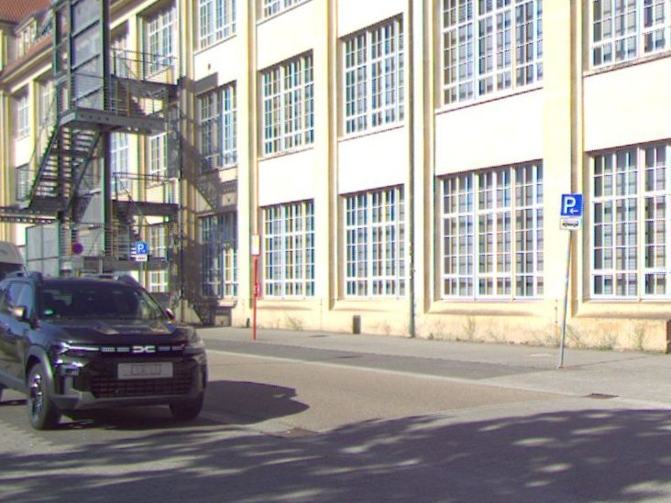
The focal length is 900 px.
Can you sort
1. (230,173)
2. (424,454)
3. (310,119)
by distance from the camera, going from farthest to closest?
(230,173)
(310,119)
(424,454)

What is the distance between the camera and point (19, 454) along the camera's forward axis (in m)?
8.51

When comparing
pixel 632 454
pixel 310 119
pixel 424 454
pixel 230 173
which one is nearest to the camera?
pixel 632 454

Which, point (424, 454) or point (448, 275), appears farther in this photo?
point (448, 275)

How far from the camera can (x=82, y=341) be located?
32.6 feet

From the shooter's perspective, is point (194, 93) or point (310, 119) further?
point (194, 93)

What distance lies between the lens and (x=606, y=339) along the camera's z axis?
20464 millimetres

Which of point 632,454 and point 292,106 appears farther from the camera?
point 292,106

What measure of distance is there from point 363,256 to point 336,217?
6.71ft

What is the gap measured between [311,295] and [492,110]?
1095cm

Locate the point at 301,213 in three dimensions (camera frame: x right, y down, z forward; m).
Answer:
(-1.17, -1.37, 34.72)

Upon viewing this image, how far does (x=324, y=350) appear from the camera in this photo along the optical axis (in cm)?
2101

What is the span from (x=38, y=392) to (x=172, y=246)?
3514 cm

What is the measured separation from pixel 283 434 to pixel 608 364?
8187 millimetres

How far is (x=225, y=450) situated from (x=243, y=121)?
29728mm

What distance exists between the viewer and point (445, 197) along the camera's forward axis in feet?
87.9

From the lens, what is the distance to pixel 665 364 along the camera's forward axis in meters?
15.5

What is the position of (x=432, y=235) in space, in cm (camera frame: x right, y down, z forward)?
(293, -49, 2697)

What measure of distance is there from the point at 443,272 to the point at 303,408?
51.9 feet

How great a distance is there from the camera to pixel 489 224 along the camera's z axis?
983 inches

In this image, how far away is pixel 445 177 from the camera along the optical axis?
26841mm

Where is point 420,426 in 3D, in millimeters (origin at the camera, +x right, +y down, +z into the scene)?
(922, 1814, 9657)

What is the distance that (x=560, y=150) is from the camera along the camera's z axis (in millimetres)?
21868
